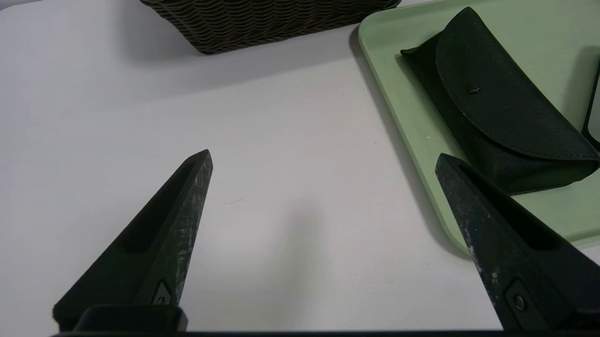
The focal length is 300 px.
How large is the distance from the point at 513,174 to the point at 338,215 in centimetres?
13.1

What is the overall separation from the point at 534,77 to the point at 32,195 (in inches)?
18.45

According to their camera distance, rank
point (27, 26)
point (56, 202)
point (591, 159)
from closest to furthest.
point (591, 159) < point (56, 202) < point (27, 26)

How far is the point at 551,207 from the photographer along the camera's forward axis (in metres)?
0.226

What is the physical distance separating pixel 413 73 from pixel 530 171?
0.134 metres

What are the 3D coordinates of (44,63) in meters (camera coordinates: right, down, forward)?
(-0.287, -0.121, 0.337)

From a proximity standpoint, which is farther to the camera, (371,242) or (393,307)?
(371,242)

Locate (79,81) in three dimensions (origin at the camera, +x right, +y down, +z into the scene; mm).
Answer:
(-236, -96, 320)

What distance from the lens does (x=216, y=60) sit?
0.322m

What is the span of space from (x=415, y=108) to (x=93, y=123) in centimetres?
30.7

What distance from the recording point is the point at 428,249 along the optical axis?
0.720 feet

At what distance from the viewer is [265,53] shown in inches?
12.71

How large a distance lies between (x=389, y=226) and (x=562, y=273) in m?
0.165

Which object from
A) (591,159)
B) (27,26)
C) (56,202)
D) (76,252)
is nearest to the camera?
(591,159)

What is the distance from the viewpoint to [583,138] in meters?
0.207

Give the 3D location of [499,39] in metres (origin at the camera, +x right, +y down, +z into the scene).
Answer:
(0.207, -0.136, 0.308)

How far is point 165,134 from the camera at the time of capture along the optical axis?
11.07 inches

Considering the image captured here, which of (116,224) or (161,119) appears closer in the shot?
(116,224)

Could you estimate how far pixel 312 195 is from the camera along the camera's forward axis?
0.801 ft

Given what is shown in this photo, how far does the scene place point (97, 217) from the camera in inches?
9.69

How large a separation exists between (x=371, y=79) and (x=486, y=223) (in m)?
0.235

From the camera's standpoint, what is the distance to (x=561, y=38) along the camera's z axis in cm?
30.5

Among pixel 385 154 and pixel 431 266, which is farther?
pixel 385 154
